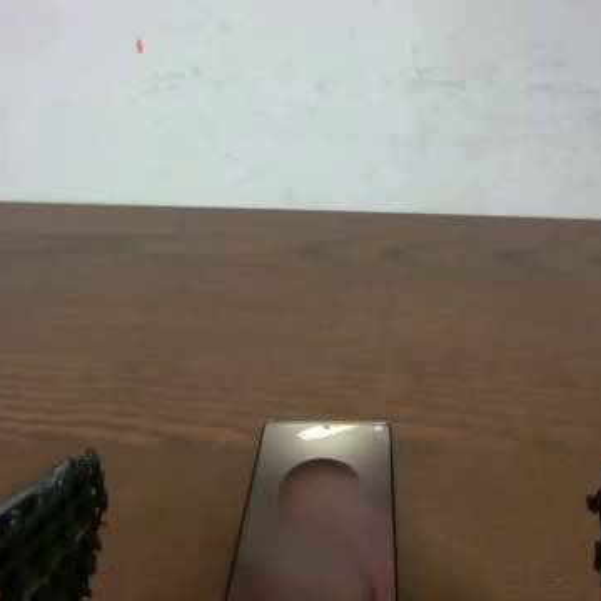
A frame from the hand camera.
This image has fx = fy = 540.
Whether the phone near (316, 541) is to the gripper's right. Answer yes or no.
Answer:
No.
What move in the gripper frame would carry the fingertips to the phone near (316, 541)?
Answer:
23 mm to the left / 155 mm down / 119 mm forward.
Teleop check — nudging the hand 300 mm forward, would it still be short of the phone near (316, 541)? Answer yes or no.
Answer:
No.
